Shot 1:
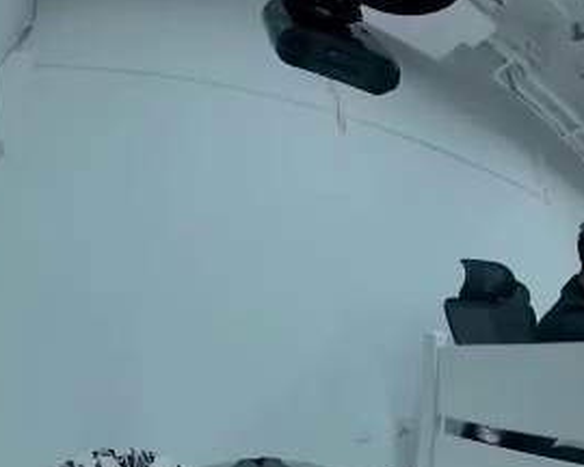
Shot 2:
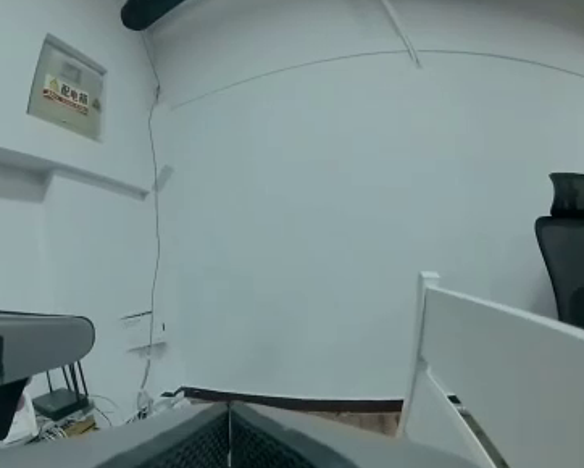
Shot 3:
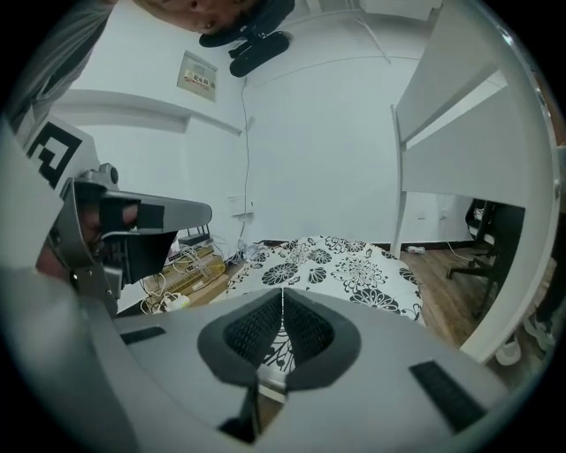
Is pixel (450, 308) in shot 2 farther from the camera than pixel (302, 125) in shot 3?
no
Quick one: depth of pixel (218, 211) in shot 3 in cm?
113cm
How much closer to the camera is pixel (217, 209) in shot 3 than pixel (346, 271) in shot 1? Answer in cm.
25cm
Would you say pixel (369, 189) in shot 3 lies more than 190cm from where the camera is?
no
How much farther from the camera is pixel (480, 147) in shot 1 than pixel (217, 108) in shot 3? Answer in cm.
119cm
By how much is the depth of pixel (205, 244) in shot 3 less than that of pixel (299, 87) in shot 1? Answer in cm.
64cm
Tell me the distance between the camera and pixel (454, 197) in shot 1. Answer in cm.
184cm
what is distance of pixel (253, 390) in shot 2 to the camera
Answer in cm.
124cm
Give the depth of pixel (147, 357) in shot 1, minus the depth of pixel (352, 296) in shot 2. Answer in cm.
-30cm
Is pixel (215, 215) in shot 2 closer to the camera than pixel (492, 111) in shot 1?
yes
